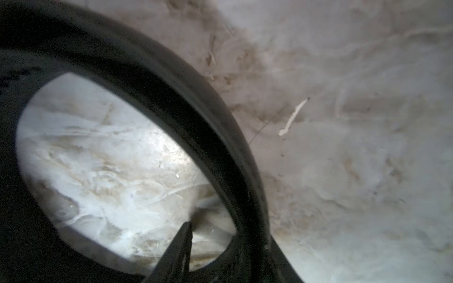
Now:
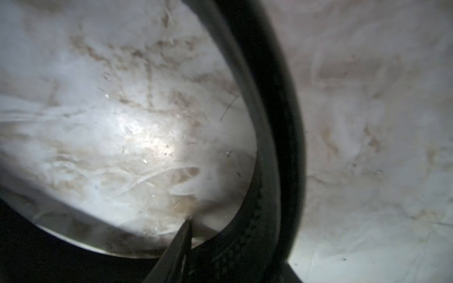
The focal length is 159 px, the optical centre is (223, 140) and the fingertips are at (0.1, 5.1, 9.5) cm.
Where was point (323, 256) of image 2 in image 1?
[341, 280]
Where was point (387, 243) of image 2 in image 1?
[409, 274]
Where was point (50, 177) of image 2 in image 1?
[94, 184]
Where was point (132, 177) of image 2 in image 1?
[164, 189]
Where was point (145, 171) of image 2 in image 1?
[176, 184]
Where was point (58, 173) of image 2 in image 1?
[101, 181]
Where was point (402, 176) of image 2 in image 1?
[426, 207]
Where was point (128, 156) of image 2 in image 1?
[163, 170]
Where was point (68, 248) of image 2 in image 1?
[98, 249]
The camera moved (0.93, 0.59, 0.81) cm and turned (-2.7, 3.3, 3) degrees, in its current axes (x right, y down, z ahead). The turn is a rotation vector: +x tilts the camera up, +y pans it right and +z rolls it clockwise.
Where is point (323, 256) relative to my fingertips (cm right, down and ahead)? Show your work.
In image 1: (341, 280)
Lens distortion: small
Corrected for the turn = (341, 280) rotated by (2.7, -3.3, -3) degrees = (330, 257)
Disparity in x = 330 - 323 = 7 px, too small to triangulate
Estimated depth ≈ 10.6 cm
Right of the camera ≈ 6.8 cm
Down from the camera ≈ 7.2 cm
From the fingertips = (right, down, depth) - fingertips = (6.8, 7.2, 10.6) - (0.1, 5.1, 9.5) = (6.7, 2.1, 1.1) cm
Would closing now pinch that exact spot? no
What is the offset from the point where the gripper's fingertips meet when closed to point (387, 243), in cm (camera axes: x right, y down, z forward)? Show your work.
In image 1: (409, 274)
Lens distortion: small
Corrected for the turn = (409, 274) rotated by (2.7, -3.3, -3) degrees = (389, 245)
Disparity in x = 389 - 387 = 2 px, too small to triangulate
Estimated depth ≈ 10.2 cm
Right of the camera ≈ 10.6 cm
Down from the camera ≈ 6.2 cm
From the fingertips = (right, down, depth) - fingertips = (10.6, 6.2, 10.2) - (0.1, 5.1, 9.5) = (10.5, 1.1, 0.7) cm
Would closing now pinch that exact spot? no
